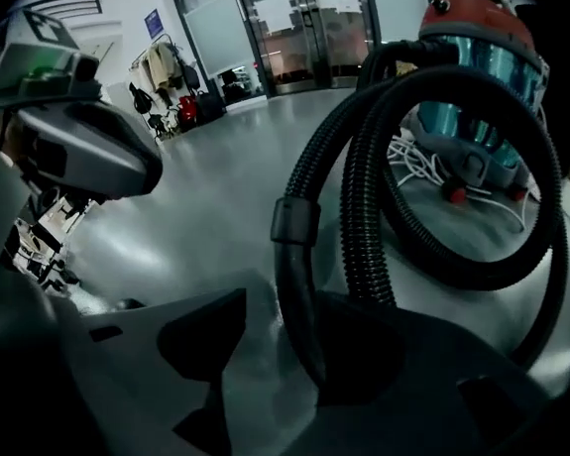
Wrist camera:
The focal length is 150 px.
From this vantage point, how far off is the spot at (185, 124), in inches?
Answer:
67.7
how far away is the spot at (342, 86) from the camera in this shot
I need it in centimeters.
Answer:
161.8
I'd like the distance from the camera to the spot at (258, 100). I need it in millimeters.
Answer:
1912
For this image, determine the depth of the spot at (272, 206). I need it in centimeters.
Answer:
32.3
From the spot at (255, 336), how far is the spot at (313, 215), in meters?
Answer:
0.173
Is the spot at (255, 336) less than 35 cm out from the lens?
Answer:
Yes
